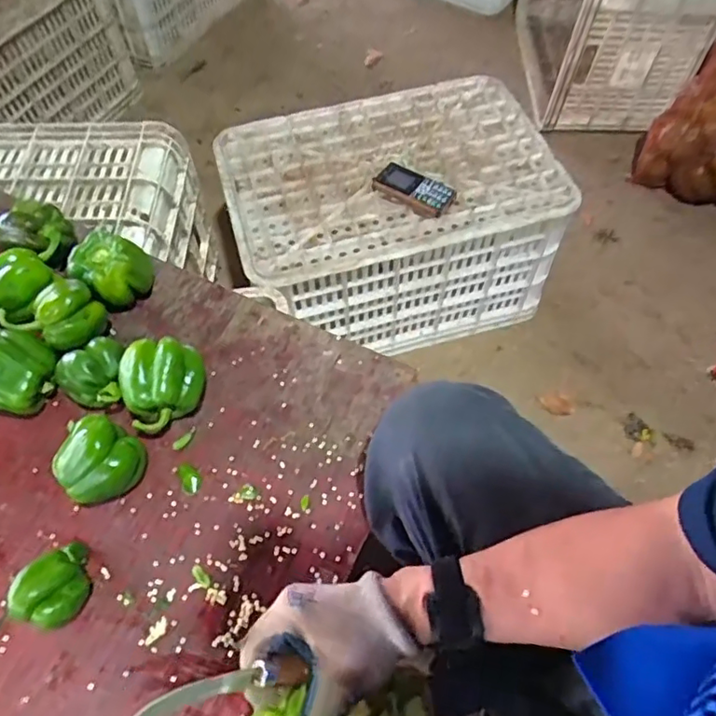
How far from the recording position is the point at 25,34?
1061mm

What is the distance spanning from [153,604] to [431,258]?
566 millimetres

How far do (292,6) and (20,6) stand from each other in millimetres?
922

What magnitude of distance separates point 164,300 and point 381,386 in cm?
28.3

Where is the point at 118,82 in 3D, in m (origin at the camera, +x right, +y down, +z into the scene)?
(-0.576, -0.663, 1.352)

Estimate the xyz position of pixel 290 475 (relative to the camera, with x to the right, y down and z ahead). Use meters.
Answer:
(-0.069, 0.120, 0.571)

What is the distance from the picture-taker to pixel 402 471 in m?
0.48

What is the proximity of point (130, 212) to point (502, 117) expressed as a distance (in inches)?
23.31

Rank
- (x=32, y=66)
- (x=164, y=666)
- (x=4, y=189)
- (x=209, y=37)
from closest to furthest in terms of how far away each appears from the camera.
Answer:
1. (x=164, y=666)
2. (x=4, y=189)
3. (x=32, y=66)
4. (x=209, y=37)

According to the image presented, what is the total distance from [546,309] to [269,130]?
56.0cm

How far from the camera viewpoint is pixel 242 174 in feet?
2.90

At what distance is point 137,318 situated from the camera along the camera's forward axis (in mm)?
648

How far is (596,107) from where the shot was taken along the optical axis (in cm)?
117.7

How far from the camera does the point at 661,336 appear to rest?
99.1cm

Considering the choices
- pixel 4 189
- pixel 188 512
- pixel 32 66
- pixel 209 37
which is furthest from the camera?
pixel 209 37

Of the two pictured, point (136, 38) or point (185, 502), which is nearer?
point (185, 502)

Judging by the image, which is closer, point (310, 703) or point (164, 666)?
point (310, 703)

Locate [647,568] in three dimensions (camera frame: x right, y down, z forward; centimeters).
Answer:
(18.8, 13.6, 36.5)

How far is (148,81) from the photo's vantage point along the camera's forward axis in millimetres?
1454

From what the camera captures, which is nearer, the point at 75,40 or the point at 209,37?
the point at 75,40

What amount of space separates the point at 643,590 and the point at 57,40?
1.37m

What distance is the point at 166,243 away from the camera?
0.77 m

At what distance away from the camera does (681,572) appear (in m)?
0.36
